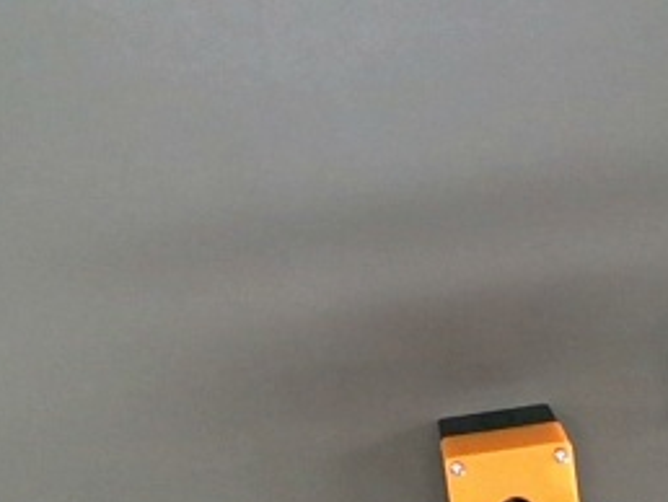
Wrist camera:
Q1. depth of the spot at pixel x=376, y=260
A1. About 61.2 centimeters from the camera.

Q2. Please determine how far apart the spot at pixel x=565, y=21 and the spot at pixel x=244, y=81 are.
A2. roughly 19.3 centimeters

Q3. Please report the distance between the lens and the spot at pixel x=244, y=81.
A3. I'd estimate 59.2 centimeters.

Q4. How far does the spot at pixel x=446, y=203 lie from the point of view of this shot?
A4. The depth is 60.3 centimeters.

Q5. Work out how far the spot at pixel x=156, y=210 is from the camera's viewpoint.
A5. Around 61.0 centimeters.

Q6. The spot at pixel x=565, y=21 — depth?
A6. The depth is 57.9 centimeters.

